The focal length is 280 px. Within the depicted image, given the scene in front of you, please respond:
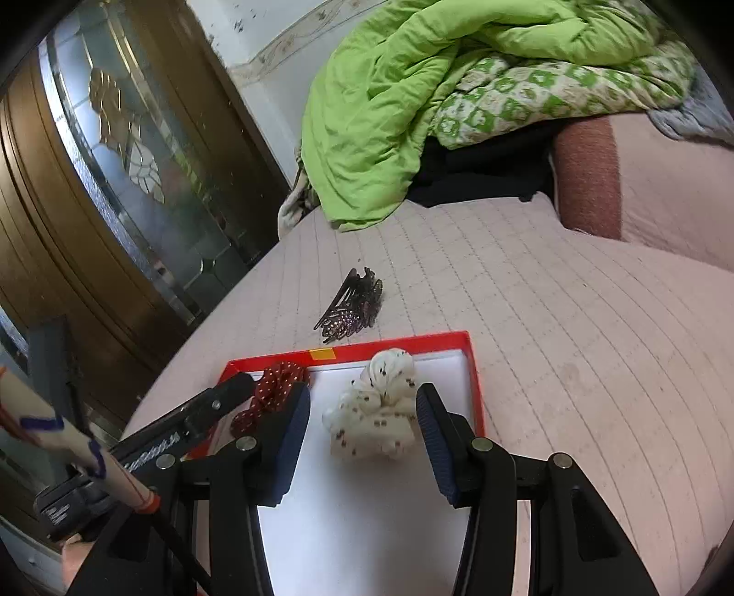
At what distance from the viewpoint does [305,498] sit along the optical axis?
18.2cm

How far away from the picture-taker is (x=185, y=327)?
0.749m

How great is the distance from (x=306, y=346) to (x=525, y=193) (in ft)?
1.322

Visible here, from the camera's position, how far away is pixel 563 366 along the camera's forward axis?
19.0 centimetres

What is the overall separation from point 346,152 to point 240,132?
2.054ft

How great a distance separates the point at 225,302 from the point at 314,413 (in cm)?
36.8

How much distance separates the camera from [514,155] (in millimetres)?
340

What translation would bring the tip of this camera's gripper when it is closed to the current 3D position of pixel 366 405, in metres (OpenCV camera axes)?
(0.002, 0.024, 0.057)

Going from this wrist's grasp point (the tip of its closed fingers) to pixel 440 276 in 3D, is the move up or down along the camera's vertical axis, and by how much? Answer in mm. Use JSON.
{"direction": "up", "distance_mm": 84}

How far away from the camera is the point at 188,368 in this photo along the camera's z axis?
0.388 m

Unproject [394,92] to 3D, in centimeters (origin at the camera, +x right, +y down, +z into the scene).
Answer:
(5.0, -35.2, 33.8)

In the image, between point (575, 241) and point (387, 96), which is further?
point (387, 96)

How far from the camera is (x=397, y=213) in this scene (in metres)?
0.446

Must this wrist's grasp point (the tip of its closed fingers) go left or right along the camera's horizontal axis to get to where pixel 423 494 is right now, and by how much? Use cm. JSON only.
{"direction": "right", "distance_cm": 4.0}

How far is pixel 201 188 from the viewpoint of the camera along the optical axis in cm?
70.7

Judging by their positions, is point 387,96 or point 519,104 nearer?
point 519,104

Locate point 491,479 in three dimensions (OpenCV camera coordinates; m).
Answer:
(0.034, 0.044, 0.060)

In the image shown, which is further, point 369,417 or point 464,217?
point 464,217

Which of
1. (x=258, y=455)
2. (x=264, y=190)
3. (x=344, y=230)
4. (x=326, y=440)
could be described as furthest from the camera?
(x=264, y=190)

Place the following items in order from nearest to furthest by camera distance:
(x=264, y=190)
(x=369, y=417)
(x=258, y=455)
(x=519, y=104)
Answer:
(x=258, y=455) < (x=369, y=417) < (x=519, y=104) < (x=264, y=190)

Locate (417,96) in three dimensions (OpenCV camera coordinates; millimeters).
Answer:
(87, -348, 338)

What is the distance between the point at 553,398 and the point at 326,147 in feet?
1.613

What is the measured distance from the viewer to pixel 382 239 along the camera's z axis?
1.351 ft

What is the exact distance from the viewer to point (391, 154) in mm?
399

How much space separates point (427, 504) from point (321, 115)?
1.993 feet

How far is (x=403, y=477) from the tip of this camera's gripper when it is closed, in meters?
0.094

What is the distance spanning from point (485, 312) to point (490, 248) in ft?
0.344
